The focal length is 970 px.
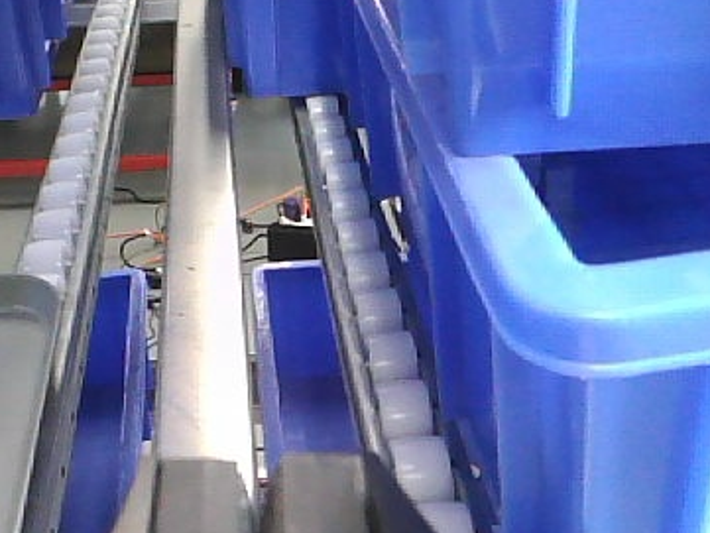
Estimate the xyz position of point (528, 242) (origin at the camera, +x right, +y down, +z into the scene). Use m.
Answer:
(0.037, -0.005, 0.214)

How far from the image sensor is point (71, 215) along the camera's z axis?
1.860ft

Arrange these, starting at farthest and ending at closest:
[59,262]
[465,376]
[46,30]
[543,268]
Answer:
[46,30]
[59,262]
[465,376]
[543,268]

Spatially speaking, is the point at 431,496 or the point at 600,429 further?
the point at 431,496

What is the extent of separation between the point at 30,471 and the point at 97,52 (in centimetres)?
52.0

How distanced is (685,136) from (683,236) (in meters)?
0.282

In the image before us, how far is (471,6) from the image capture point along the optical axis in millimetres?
260

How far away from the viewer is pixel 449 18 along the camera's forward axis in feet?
0.863

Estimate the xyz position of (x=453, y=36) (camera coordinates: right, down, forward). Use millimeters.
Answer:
(26, -61, 263)

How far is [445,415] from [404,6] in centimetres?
18.0

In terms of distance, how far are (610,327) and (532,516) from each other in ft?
0.312

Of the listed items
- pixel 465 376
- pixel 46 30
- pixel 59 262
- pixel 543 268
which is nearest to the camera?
pixel 543 268

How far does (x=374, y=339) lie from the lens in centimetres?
46.5

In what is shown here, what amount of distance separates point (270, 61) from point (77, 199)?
178 millimetres

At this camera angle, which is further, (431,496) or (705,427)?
(431,496)

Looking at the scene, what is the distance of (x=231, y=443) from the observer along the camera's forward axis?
0.384 m

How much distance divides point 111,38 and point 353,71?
0.924 feet

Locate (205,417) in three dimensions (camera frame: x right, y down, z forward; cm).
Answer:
(-6.0, 6.1, 39.0)

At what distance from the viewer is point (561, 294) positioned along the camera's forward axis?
0.199 meters

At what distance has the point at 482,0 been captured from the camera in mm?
258

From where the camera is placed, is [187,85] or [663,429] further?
[187,85]

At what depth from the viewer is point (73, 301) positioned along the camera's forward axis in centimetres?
49.6

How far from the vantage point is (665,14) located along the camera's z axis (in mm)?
271
